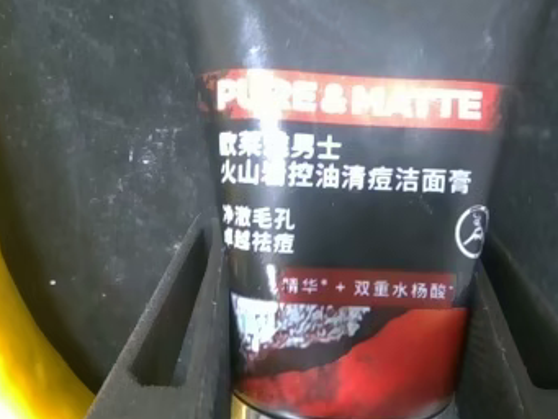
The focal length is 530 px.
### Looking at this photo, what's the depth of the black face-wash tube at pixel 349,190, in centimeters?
The depth is 9.5 centimeters.

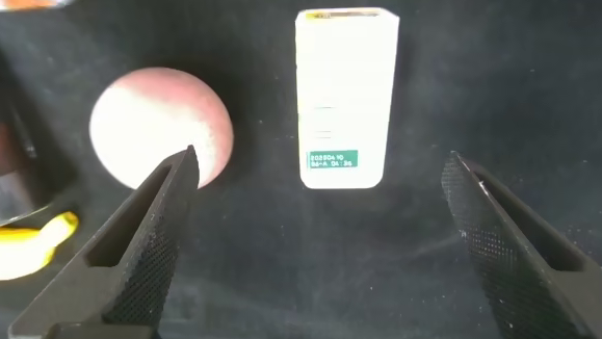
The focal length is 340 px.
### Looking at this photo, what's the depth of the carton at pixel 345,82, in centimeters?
The depth is 14.2 centimeters.

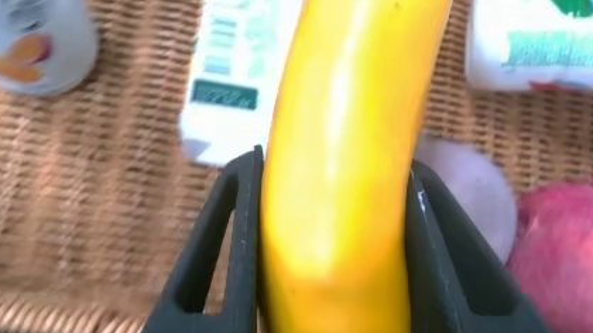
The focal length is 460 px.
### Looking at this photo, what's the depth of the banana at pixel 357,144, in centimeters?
The depth is 9.2 centimeters.

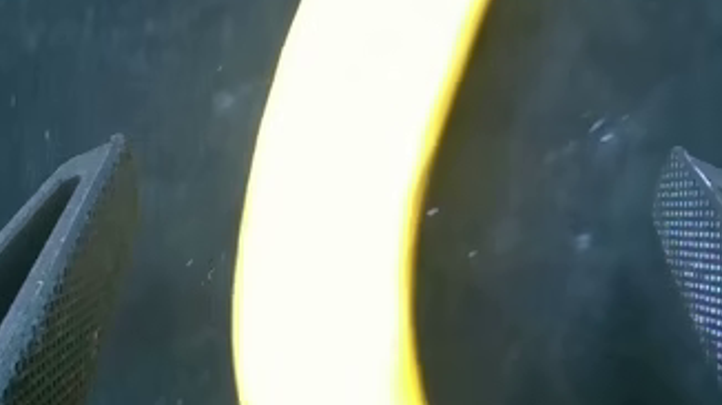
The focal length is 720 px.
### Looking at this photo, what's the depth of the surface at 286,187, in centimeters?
The depth is 12.7 centimeters.

